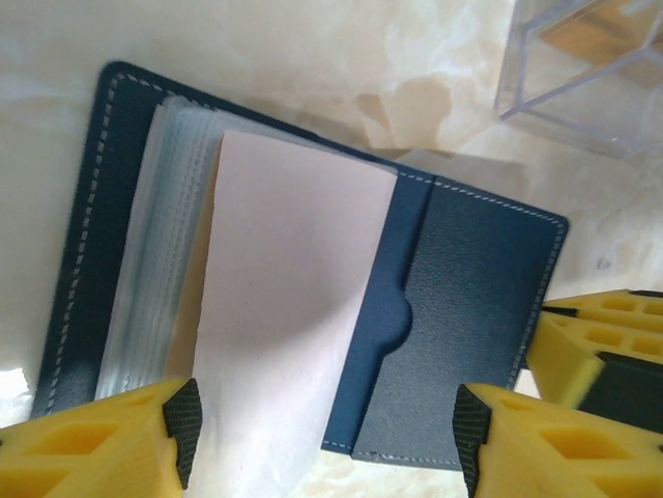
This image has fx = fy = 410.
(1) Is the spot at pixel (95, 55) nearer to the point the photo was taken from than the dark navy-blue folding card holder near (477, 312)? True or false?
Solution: True.
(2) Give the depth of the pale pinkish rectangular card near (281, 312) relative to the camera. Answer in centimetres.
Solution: Around 10.5 centimetres.
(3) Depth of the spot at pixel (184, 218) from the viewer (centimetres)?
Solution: I'd estimate 9.6 centimetres.
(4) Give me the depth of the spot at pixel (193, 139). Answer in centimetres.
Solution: I'd estimate 9.6 centimetres.
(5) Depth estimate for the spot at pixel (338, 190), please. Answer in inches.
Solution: Somewhere near 4.1 inches.
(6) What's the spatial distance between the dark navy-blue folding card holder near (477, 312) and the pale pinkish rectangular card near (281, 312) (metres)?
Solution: I'd say 0.077 metres.
